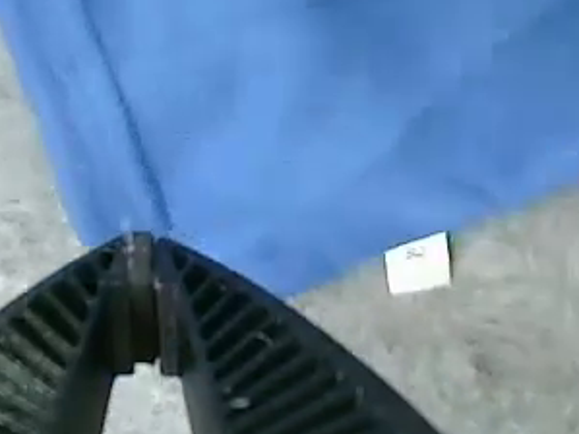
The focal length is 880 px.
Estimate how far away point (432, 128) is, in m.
0.186
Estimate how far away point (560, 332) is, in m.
0.194
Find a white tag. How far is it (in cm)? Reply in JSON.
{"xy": [421, 262], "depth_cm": 19.3}
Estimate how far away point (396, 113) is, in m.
0.186
